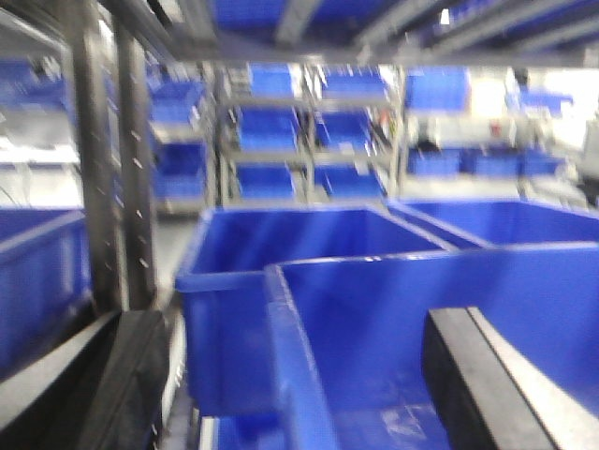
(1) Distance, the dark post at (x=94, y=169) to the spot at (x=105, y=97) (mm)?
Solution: 122
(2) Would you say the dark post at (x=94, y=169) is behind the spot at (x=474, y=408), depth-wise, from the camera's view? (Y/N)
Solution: Y
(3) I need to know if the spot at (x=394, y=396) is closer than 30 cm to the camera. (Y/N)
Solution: N
